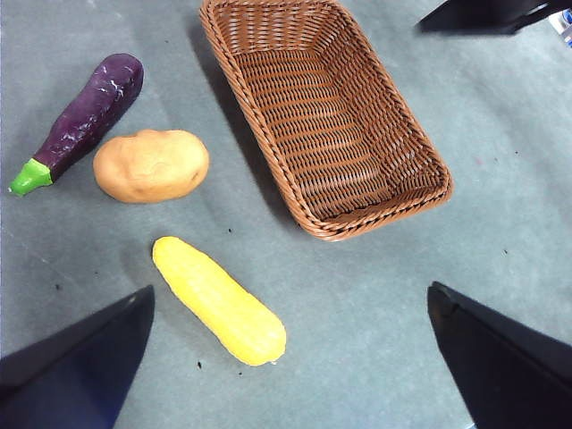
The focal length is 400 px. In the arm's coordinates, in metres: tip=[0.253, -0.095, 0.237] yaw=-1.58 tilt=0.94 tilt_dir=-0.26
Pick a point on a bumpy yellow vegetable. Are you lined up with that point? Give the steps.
Bumpy yellow vegetable: at (219, 299)
Going straight down, the gripper lands at: (199, 393)
Error right in the image ≈ 0.002 m
Error up in the image ≈ 0.061 m
Image right, in the arm's axes = (cos(yaw), sin(yaw)) = (cos(-1.58), sin(-1.58)) = (-0.009, -1.000)
Image up, in the arm's axes = (-sin(yaw), cos(yaw)) = (1.000, -0.009)
Move = error right * image right + error up * image up = 0.002 * (-0.009, -1.000) + 0.061 * (1.000, -0.009) = (0.061, -0.003) m
Target = tip + move = (0.253, -0.095) + (0.061, -0.003) = (0.314, -0.098) m
Distance to move = sqrt(0.061^2 + (-0.003)^2) = 0.061 m
Lined up (within 0.02 m)? 0.061 >= 0.02, so no
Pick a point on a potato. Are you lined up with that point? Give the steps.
Potato: at (151, 164)
Going straight down, the gripper lands at: (199, 393)
Error right in the image ≈ -0.065 m
Error up in the image ≈ 0.160 m
Image right, in the arm's axes = (cos(yaw), sin(yaw)) = (cos(-1.58), sin(-1.58)) = (-0.009, -1.000)
Image up, in the arm's axes = (-sin(yaw), cos(yaw)) = (1.000, -0.009)
Move = error right * image right + error up * image up = -0.065 * (-0.009, -1.000) + 0.160 * (1.000, -0.009) = (0.161, 0.064) m
Target = tip + move = (0.253, -0.095) + (0.161, 0.064) = (0.414, -0.031) m
Distance to move = sqrt(0.161^2 + 0.064^2) = 0.173 m
Lined up (within 0.02 m)? 0.173 >= 0.02, so no
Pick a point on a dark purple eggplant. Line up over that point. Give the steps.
Dark purple eggplant: at (81, 119)
Going straight down, the gripper lands at: (199, 393)
Error right in the image ≈ -0.130 m
Error up in the image ≈ 0.207 m
Image right, in the arm's axes = (cos(yaw), sin(yaw)) = (cos(-1.58), sin(-1.58)) = (-0.009, -1.000)
Image up, in the arm's axes = (-sin(yaw), cos(yaw)) = (1.000, -0.009)
Move = error right * image right + error up * image up = -0.130 * (-0.009, -1.000) + 0.207 * (1.000, -0.009) = (0.208, 0.128) m
Target = tip + move = (0.253, -0.095) + (0.208, 0.128) = (0.461, 0.033) m
Distance to move = sqrt(0.208^2 + 0.128^2) = 0.244 m
Lined up already (within 0.02 m)? 0.244 >= 0.02, so no
